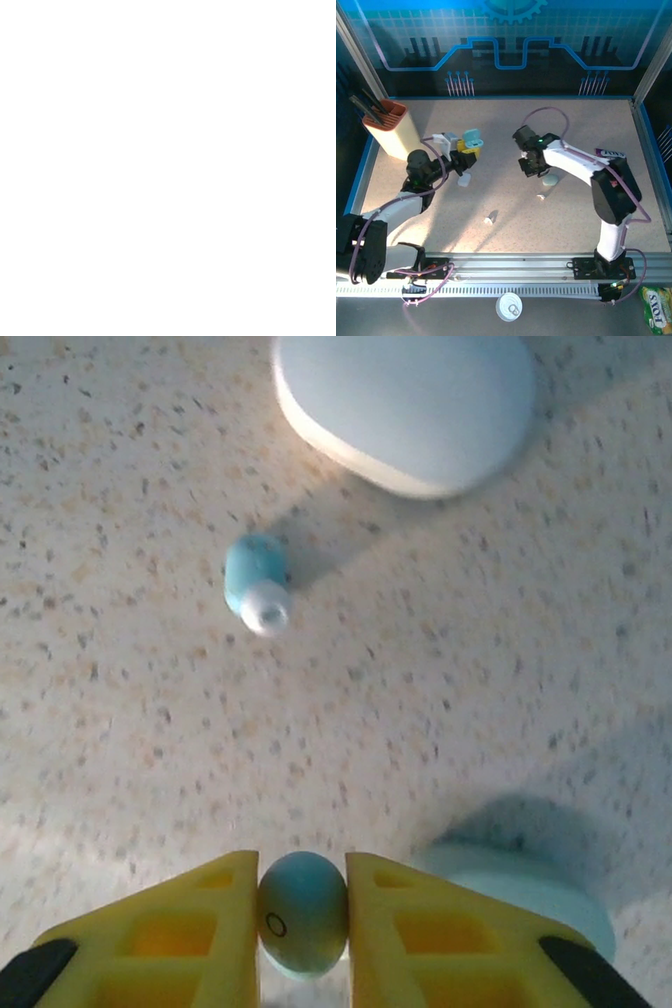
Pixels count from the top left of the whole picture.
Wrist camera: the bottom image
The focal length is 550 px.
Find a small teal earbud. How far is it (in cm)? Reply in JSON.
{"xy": [301, 922], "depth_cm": 8.3}
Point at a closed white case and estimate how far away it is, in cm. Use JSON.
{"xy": [406, 400], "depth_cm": 11.6}
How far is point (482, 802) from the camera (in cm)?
16.0
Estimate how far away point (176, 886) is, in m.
0.08
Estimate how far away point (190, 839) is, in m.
0.15
